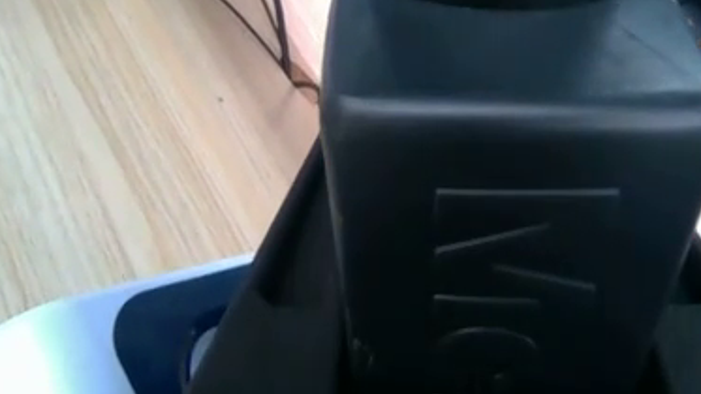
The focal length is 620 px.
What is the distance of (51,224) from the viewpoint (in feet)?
0.688

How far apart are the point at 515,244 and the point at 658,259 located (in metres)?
0.015

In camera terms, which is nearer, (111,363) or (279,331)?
(279,331)

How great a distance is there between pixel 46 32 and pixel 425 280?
0.259 m

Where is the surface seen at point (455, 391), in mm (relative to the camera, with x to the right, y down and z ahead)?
(13, 24, 76)

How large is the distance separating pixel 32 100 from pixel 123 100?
48mm

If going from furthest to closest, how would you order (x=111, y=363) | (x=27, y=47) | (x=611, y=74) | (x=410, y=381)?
(x=27, y=47) > (x=111, y=363) > (x=410, y=381) > (x=611, y=74)

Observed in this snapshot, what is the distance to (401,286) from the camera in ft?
0.214

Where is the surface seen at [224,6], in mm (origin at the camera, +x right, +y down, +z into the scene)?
(-92, -142, 464)

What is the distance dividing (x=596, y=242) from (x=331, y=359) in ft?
0.111

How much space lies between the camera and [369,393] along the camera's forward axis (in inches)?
3.07

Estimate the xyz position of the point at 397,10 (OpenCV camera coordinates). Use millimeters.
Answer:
(5, -19, 62)

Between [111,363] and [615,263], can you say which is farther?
[111,363]

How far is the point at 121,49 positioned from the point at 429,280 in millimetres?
284

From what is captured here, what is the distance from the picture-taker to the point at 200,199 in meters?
0.282

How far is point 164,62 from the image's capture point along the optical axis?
13.23 inches

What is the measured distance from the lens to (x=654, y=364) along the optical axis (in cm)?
7.2

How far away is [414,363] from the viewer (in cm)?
7.3

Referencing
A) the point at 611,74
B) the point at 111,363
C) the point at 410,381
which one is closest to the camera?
the point at 611,74

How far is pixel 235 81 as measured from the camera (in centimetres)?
39.7

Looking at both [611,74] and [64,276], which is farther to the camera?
[64,276]

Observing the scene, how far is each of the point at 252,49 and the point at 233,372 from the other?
0.406 meters

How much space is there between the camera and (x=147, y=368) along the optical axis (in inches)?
4.73
